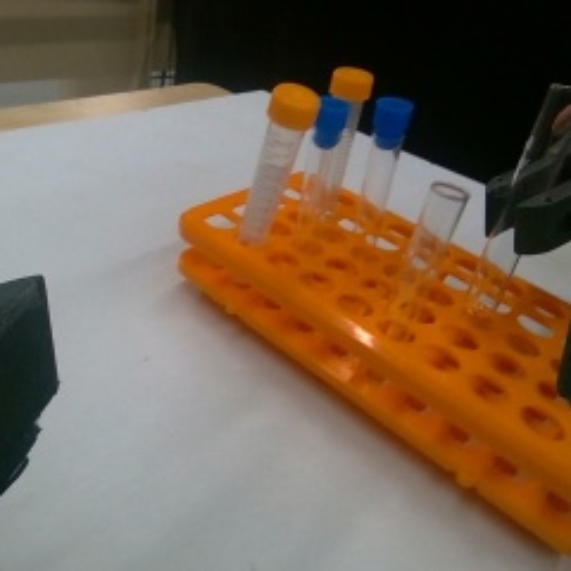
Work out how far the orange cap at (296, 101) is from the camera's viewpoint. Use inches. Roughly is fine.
8
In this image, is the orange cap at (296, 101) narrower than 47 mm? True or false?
true
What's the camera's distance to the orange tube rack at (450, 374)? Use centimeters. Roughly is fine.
21
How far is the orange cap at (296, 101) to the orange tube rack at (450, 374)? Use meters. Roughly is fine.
0.13
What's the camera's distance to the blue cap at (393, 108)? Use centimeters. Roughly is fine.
23
